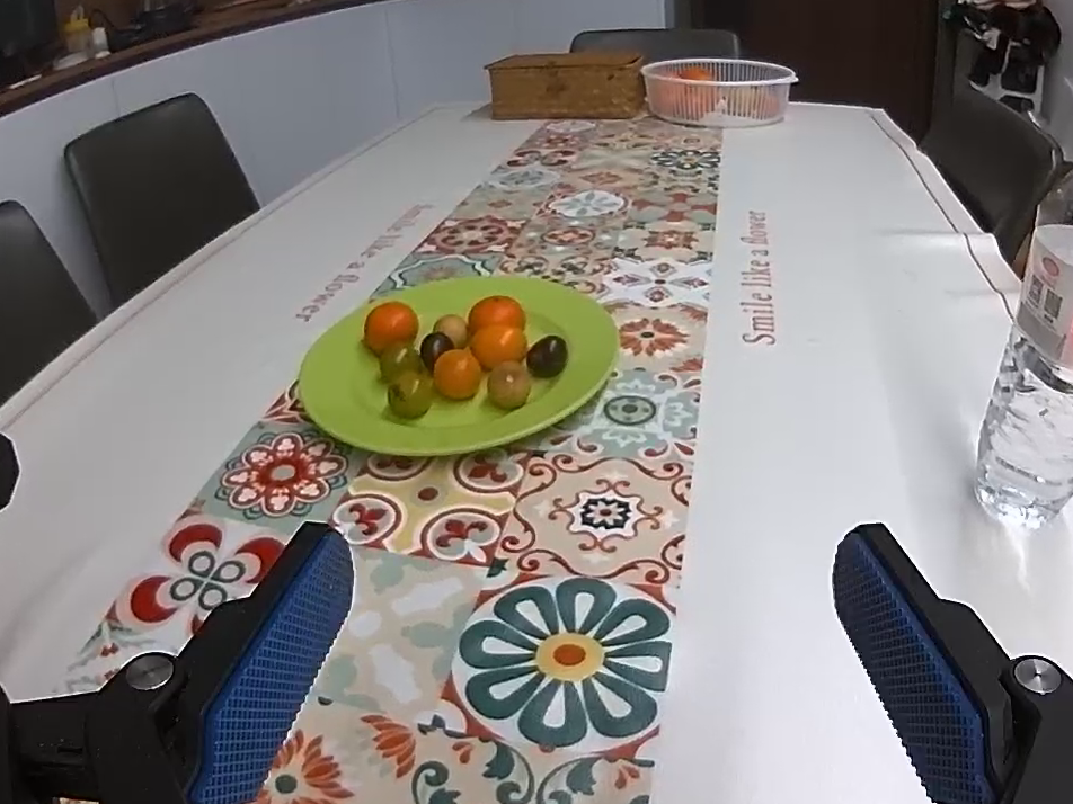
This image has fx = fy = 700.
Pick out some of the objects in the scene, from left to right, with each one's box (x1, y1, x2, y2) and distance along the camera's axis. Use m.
1. dark gray chair: [64, 93, 258, 305]; 1.061 m
2. green plate: [299, 276, 619, 457]; 0.445 m
3. orange fruit: [363, 302, 418, 356]; 0.479 m
4. cherry tomato: [388, 369, 434, 420]; 0.416 m
5. orange fruit: [433, 349, 482, 401]; 0.432 m
6. orange fruit: [468, 295, 526, 334]; 0.486 m
7. orange fruit: [469, 323, 527, 369]; 0.455 m
8. brown woven box: [487, 51, 644, 119]; 1.103 m
9. cherry tomato: [487, 361, 531, 410]; 0.421 m
10. cherry tomato: [525, 336, 568, 378]; 0.448 m
11. dark gray chair: [570, 27, 741, 63]; 1.356 m
12. white plastic basket: [641, 57, 798, 127]; 1.025 m
13. dark gray chair: [921, 82, 1063, 263]; 0.710 m

